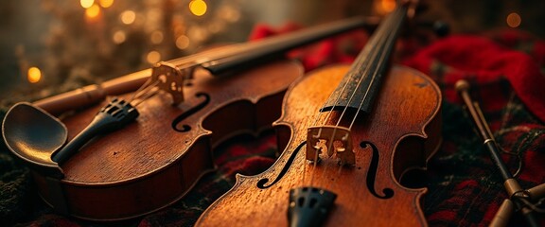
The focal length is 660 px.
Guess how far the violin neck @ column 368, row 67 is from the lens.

The distance from the camera to the violin neck @ column 368, row 67 is 748 millimetres.

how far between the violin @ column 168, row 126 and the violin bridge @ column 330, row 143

Going straight from the violin @ column 168, row 126 to the violin bridge @ column 330, row 143 covers 194 millimetres.

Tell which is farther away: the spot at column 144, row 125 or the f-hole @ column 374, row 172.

Depth comparison of the spot at column 144, row 125 and the f-hole @ column 374, row 172: the farther is the spot at column 144, row 125.

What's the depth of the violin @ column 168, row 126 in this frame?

From the lens, the violin @ column 168, row 126 is about 700 millimetres away.

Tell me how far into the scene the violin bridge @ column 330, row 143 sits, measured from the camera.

The estimated depth of the violin bridge @ column 330, row 143 from the camera is 596 millimetres.

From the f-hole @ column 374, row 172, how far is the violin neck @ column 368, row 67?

Measured in 3D, the distance from the f-hole @ column 374, row 172 to the violin neck @ column 368, row 67 is 186 millimetres.

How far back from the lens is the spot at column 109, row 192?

The spot at column 109, row 192 appears at a camera distance of 624 millimetres.

